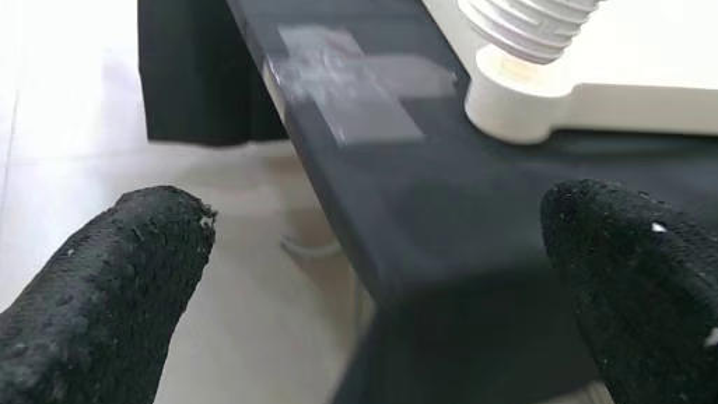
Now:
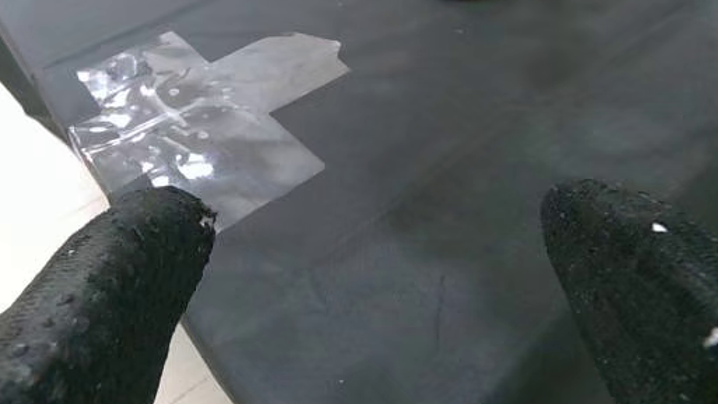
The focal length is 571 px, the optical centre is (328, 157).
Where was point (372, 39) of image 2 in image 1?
hidden
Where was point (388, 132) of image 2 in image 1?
[471, 136]
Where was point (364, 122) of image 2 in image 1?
[458, 126]
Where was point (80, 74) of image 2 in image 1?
[280, 29]
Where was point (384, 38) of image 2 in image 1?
hidden
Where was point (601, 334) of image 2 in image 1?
on the gripper
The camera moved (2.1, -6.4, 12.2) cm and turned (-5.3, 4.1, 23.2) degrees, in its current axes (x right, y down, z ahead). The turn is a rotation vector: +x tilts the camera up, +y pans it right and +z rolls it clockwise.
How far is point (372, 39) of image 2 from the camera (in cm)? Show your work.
Same point in image 1: hidden, so can't triangulate
Depth by eye ≈ 29.4 cm
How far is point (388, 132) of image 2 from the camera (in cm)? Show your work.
Same point in image 1: (471, 136)
Lens distortion: small
Without the rotation = (471, 136) rotated by (5.3, -4.1, -23.2) degrees = (401, 38)
Shift in y = 38 - 132 = -94 px
Pixels from centre = 38 - 157 = -119 px
Depth = (focal length · move down - pixels from centre · move ahead) / shift = (571 · (-6.4) - (-119) · 12.2) / (-94) = (-3654.4 - (-1451.8)) / (-94) = -2202.6 / (-94) = 23.4 cm
